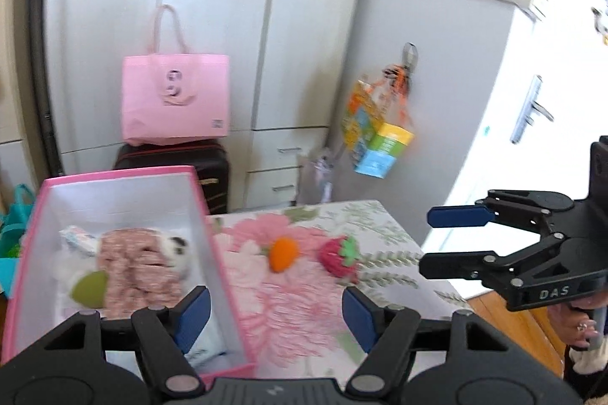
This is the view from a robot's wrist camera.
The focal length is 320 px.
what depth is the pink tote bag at About 32.5 in.
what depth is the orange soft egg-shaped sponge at About 16.8 in.
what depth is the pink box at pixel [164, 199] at About 16.4 in.
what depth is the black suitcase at About 36.1 in.
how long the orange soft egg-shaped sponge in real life About 2.0 in.
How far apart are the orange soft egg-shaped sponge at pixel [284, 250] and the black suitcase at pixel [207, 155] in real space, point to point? About 22.9 in.
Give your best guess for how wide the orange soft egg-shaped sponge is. About 1.4 in.
